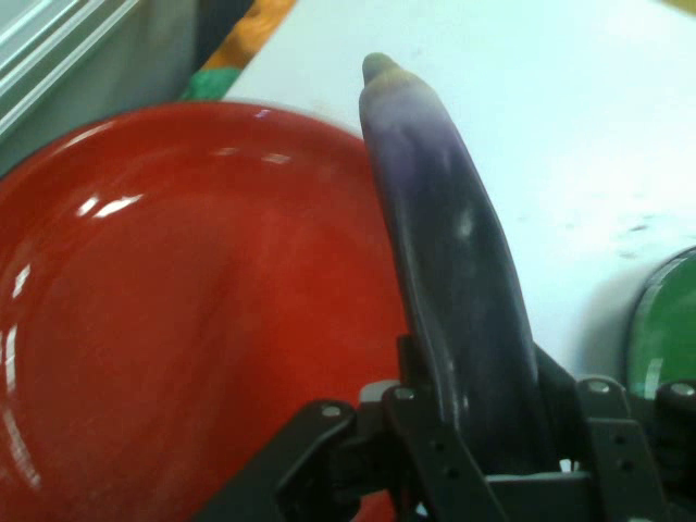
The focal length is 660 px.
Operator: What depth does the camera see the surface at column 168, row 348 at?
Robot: Close to 29 cm.
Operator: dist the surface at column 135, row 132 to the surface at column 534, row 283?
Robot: roughly 23 cm
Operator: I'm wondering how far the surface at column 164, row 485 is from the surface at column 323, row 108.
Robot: Best guess: 24 cm.
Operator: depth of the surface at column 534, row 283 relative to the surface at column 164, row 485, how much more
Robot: Something like 11 cm.
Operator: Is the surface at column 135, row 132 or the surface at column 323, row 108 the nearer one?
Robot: The surface at column 135, row 132 is in front.
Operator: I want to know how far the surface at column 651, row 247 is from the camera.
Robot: Looks like 41 cm.
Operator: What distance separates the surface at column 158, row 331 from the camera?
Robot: About 29 cm from the camera.
